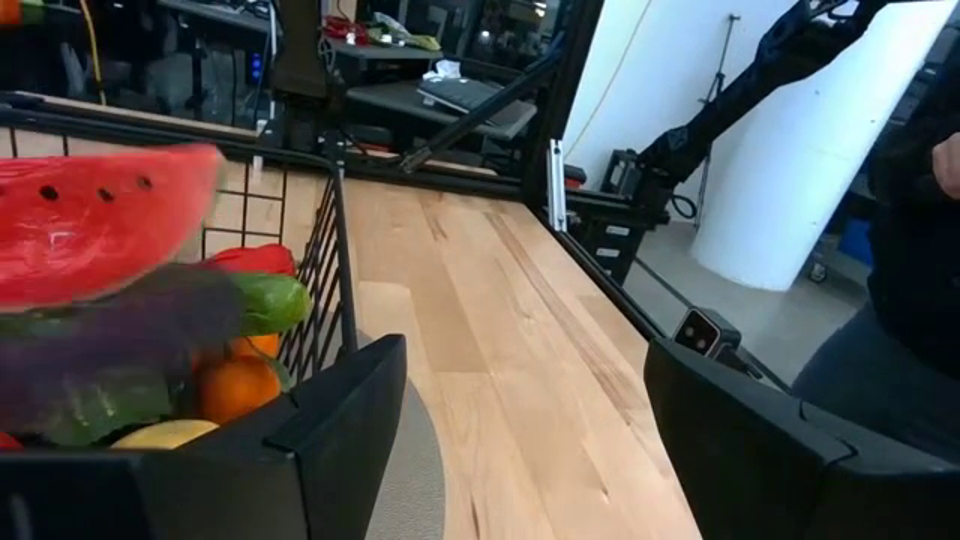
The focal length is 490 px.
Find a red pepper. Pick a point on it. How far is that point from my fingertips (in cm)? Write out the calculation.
Where the fingertips would meet: at (529, 359), depth ≈ 11.0 cm
Red pepper: at (267, 260), depth ≈ 33.2 cm
Forward = object depth - fingertip depth = 33.2 - 11.0 = 22.2 cm
Right of the fingertips ≈ -15.9 cm
Down from the fingertips ≈ -2.9 cm
Straight-line distance = sqrt(forward^2 + right^2 + down^2) = sqrt(22.2^2 + (-15.9)^2 + (-2.9)^2) = 27.5 cm
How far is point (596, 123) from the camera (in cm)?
362.6
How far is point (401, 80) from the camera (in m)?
1.318
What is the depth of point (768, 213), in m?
3.645
